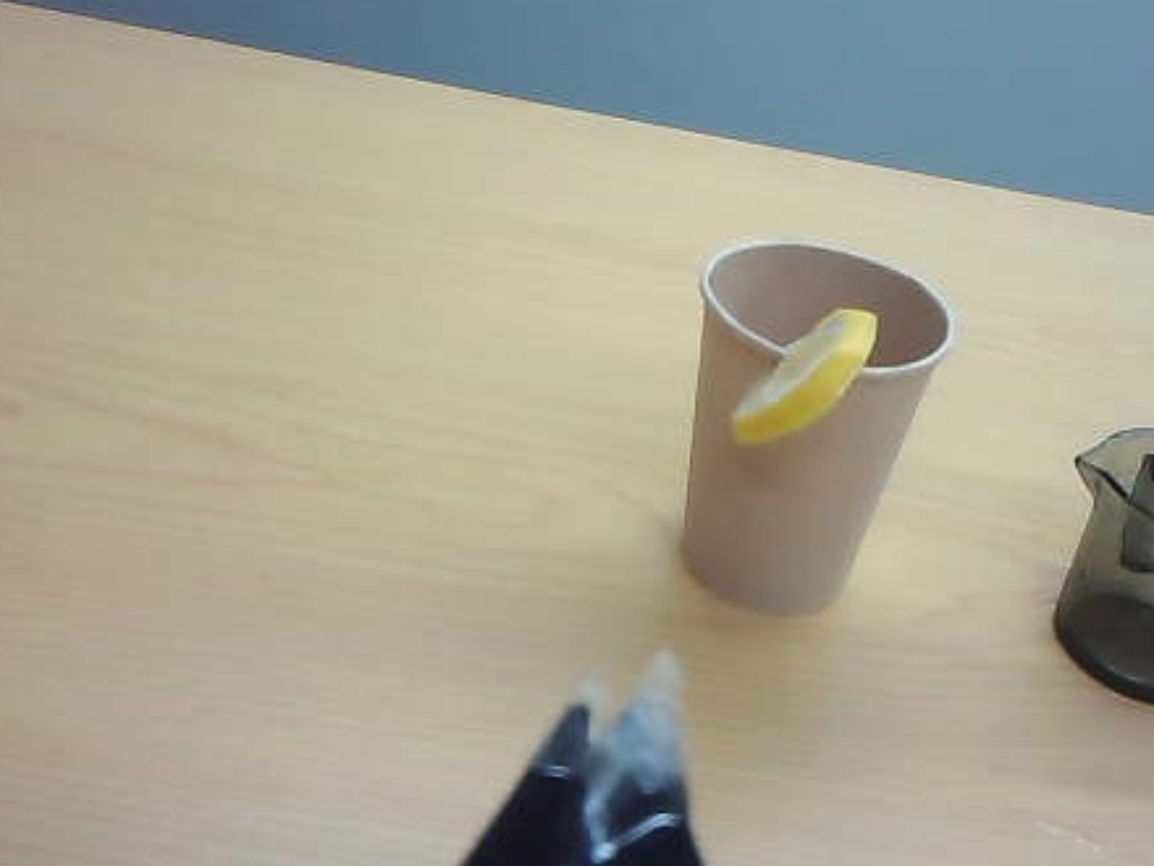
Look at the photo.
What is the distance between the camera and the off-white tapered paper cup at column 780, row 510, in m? 0.337 m
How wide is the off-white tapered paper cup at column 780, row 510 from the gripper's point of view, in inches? 2.3 in
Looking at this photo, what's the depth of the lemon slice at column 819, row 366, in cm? 28.7 cm
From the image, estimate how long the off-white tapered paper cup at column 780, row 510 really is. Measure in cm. 11.1 cm
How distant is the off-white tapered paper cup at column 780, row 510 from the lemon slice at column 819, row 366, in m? 0.067 m
